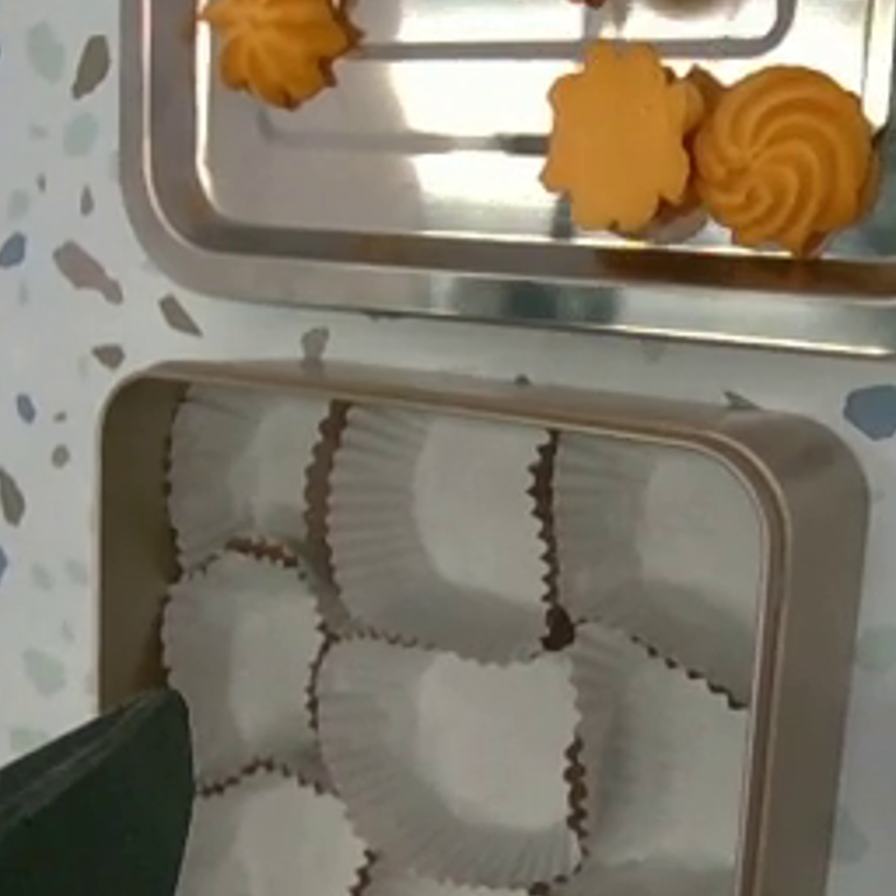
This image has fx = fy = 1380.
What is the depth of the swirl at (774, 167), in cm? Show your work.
Actual span ≈ 3.8 cm
Endpoints: (712, 209), (858, 112)
Apparent span = √((858 − 712)² + (209 − 112)²) = 175 px
Depth = focal length × actual span / apparent span = 1380 × 3.8 / 175 = 30.0 cm
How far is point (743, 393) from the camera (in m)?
0.328
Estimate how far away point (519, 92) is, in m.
0.343
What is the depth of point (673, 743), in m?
0.338
